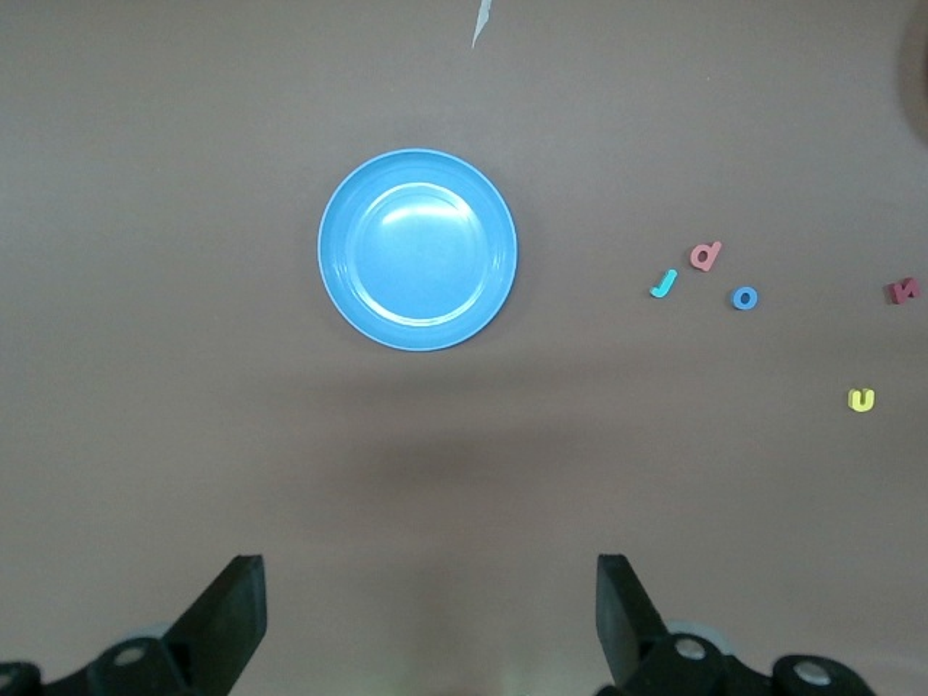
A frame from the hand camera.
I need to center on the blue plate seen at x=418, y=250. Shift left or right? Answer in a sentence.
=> From the hand's current position, the blue plate seen at x=418, y=250 is to the left.
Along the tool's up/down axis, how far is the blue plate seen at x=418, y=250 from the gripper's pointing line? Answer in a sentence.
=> The TCP, moving up or down in the tool frame to center on the blue plate seen at x=418, y=250, needs to go 132 mm up.
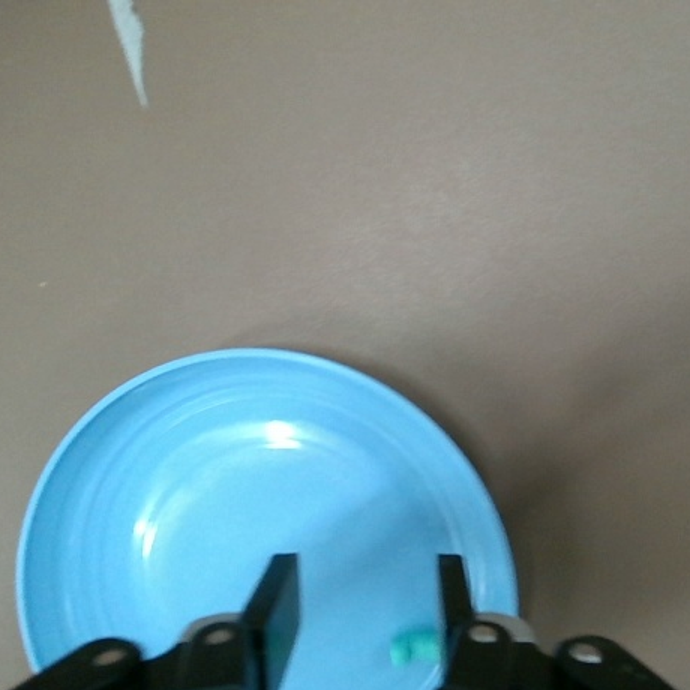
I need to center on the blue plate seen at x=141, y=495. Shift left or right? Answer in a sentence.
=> From the hand's current position, the blue plate seen at x=141, y=495 is to the left.
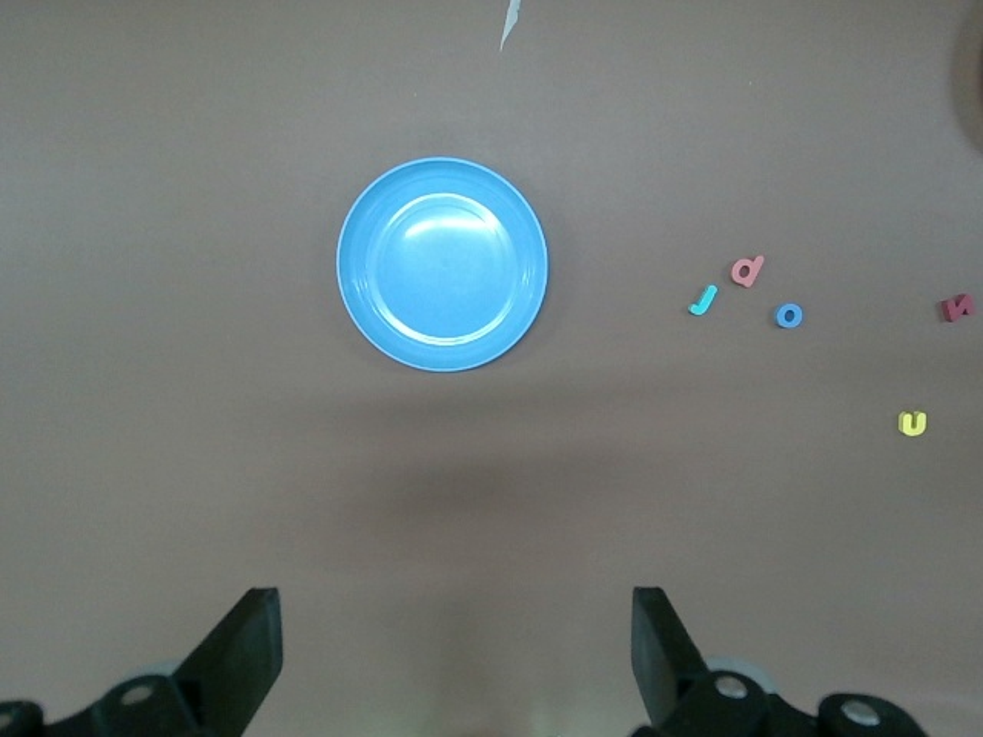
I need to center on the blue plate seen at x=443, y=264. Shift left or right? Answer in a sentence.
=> From the hand's current position, the blue plate seen at x=443, y=264 is to the left.
